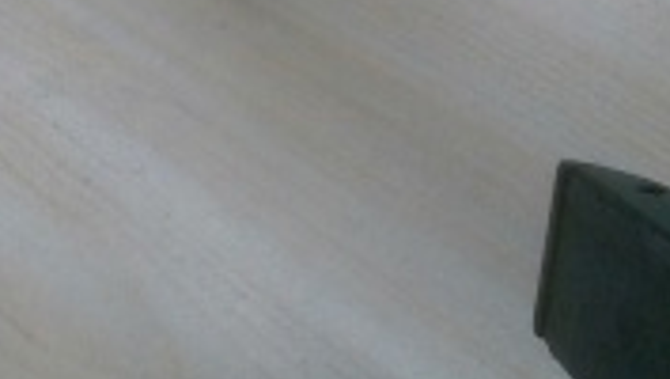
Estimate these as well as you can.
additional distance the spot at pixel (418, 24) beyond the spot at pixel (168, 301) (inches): 1.5
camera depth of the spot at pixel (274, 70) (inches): 6.6
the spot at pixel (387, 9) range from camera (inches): 7.1
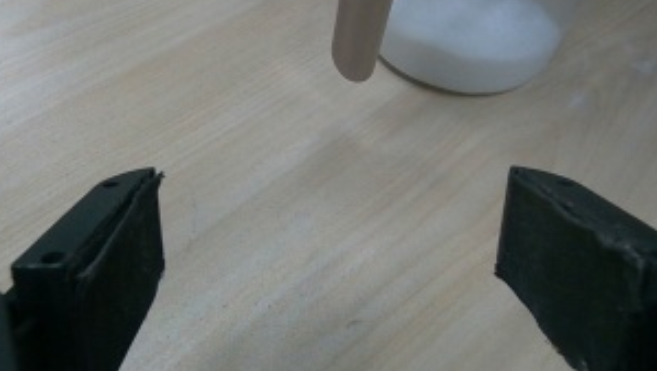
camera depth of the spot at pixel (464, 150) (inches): 6.9
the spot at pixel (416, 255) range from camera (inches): 6.0
